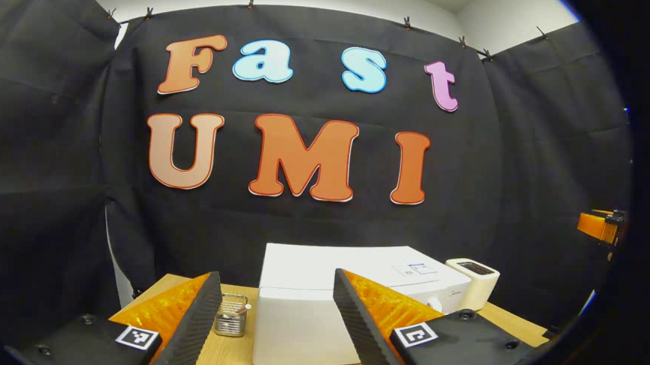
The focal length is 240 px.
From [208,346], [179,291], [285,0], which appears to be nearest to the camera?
[179,291]

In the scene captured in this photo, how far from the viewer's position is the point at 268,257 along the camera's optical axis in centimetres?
46.0

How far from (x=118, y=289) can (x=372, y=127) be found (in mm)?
1426

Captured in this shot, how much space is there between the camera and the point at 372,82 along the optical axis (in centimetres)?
84.0

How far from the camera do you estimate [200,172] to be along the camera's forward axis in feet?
2.437

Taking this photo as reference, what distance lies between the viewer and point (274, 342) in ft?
0.993

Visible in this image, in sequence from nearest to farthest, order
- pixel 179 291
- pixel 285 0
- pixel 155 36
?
pixel 179 291
pixel 155 36
pixel 285 0

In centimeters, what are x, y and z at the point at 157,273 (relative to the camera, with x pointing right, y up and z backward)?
(-70.3, -47.6, -78.8)

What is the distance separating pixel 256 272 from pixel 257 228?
0.203 meters

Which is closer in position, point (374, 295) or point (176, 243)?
point (374, 295)

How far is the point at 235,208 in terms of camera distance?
77.9 centimetres

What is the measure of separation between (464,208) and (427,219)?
0.213 meters

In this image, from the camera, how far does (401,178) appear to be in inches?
34.20

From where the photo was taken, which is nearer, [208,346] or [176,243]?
[208,346]

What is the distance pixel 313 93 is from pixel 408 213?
0.616 meters

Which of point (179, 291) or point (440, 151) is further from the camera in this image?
point (440, 151)

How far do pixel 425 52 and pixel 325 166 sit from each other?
0.773 metres

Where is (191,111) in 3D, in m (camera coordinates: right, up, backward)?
(-0.467, 0.294, -0.725)

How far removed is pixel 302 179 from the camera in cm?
80.6

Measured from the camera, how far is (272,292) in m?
0.306

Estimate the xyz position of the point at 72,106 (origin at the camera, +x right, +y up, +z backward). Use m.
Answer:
(-0.862, 0.309, -0.435)

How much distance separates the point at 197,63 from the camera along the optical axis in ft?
2.360

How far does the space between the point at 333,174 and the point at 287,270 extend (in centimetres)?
47.9
